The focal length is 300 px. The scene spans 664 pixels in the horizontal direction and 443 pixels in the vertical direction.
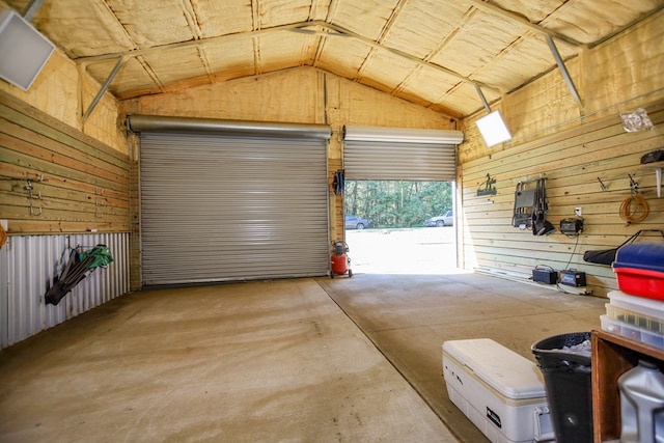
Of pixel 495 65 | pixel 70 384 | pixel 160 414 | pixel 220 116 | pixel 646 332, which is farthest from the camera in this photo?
pixel 220 116

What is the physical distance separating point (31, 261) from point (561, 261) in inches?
297

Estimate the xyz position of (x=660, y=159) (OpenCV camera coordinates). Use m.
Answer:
(3.94, -0.75, 3.58)

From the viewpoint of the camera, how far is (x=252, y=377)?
2.35 meters

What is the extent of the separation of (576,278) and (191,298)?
626cm

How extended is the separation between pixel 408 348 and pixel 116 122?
6.35m

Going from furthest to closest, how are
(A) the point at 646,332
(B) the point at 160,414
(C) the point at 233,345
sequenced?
(C) the point at 233,345 → (B) the point at 160,414 → (A) the point at 646,332

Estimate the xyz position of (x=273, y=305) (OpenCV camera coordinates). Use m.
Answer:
(-0.87, 1.25, 4.45)

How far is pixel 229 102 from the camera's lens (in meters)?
6.43

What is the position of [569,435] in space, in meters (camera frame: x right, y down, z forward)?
(1.03, 0.93, 1.30)

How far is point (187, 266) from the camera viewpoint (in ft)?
20.2

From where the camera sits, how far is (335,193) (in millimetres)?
6875

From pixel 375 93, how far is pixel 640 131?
483 centimetres

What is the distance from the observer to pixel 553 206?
5.24 metres

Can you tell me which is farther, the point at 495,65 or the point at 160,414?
the point at 495,65

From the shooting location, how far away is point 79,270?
3.85m

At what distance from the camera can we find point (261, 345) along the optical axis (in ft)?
9.69

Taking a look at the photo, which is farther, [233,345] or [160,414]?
[233,345]

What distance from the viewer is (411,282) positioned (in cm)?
584

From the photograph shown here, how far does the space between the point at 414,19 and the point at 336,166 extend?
318 cm

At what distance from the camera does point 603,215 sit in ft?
14.6

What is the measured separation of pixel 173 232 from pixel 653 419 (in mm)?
6722

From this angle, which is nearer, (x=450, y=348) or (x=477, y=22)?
(x=450, y=348)
